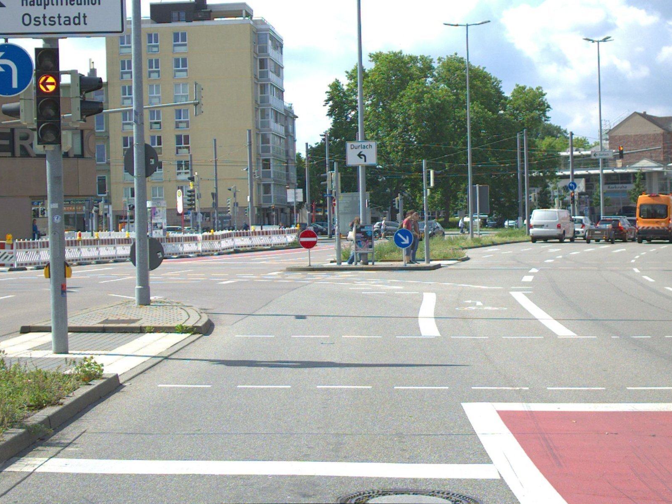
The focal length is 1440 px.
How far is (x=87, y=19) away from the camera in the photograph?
16052mm

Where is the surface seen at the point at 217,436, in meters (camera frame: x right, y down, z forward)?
(-0.84, 1.29, 10.19)

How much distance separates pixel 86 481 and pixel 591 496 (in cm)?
286

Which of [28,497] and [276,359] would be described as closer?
[28,497]

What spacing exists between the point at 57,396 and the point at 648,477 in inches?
190

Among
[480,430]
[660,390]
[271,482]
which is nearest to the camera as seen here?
[271,482]

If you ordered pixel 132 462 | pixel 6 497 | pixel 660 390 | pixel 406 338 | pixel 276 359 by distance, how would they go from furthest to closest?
pixel 406 338
pixel 276 359
pixel 660 390
pixel 132 462
pixel 6 497

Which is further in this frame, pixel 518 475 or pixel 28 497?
pixel 518 475

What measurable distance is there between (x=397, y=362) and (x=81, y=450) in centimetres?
658

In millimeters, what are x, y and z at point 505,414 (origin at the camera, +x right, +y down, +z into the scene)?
(1329, 1263, 11273)

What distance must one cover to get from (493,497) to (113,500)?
2.09 metres

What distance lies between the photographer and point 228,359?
1595 cm

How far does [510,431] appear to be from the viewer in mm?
10459

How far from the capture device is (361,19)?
44574 mm

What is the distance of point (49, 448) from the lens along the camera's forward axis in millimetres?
9568

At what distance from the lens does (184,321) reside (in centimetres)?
1982

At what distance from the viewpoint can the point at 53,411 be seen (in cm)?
1077

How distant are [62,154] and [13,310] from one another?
4438 cm

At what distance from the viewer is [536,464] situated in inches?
356

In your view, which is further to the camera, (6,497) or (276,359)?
(276,359)

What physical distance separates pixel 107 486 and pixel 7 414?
1838 millimetres

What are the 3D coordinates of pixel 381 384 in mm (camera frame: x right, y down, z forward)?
(424, 1234, 13440)

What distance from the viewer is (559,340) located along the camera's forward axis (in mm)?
18562
